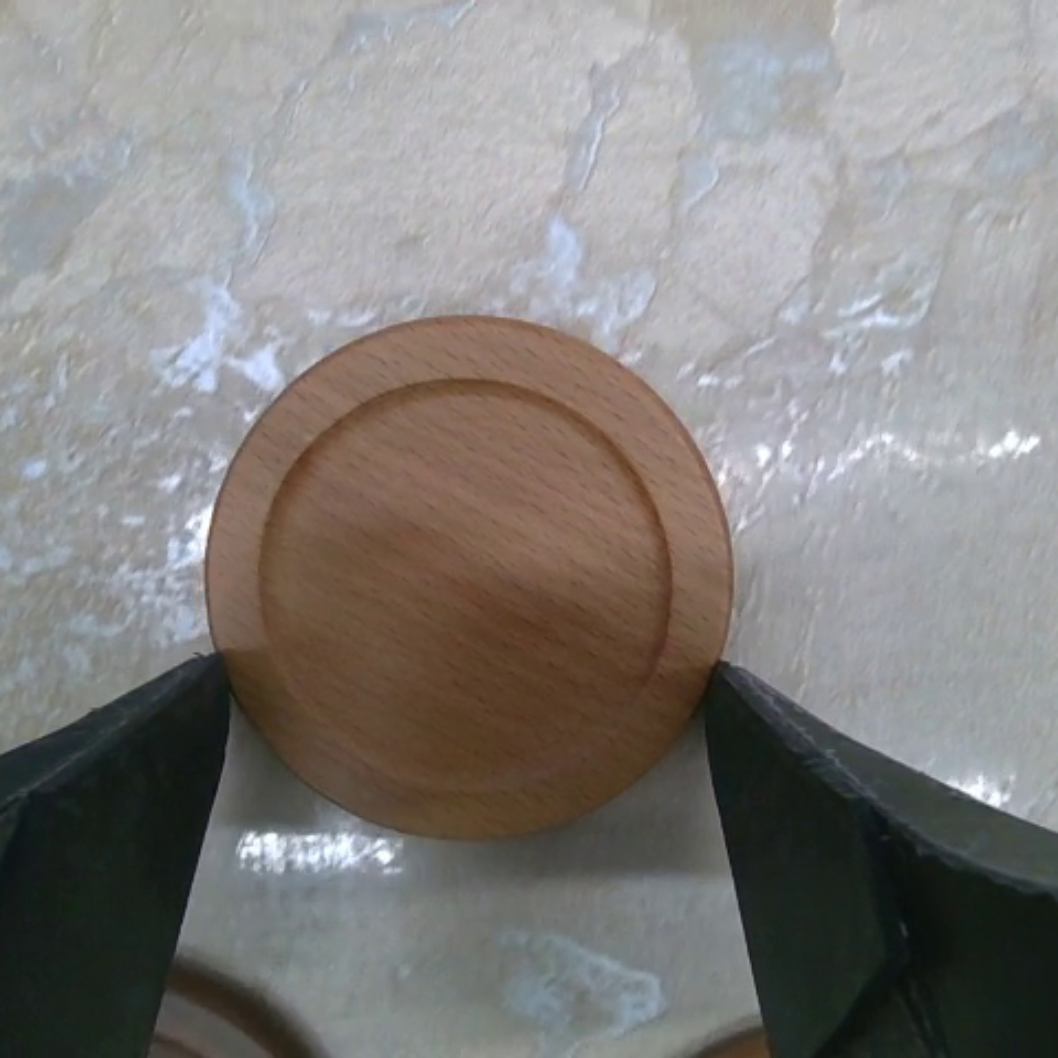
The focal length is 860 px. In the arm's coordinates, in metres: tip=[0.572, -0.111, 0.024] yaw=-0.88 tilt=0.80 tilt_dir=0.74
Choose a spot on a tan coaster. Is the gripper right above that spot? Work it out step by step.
Tan coaster: at (468, 549)
Spot straight below the gripper: (466, 677)
Error right in the image ≈ 0.000 m
Error up in the image ≈ 0.022 m
Image right, in the arm's axes = (cos(yaw), sin(yaw)) = (cos(-0.88), sin(-0.88)) = (0.637, -0.771)
Image up, in the arm's axes = (-sin(yaw), cos(yaw)) = (0.771, 0.637)
Move = error right · image right + error up · image up = 0.000 · (0.637, -0.771) + 0.022 · (0.771, 0.637) = (0.017, 0.014) m
Goal = tip + move = (0.572, -0.111) + (0.017, 0.014) = (0.589, -0.097) m
Distance to move = √(0.017² + 0.014²) = 0.022 m
Lined up (within 0.02 m)? 0.022 ≥ 0.02, so no
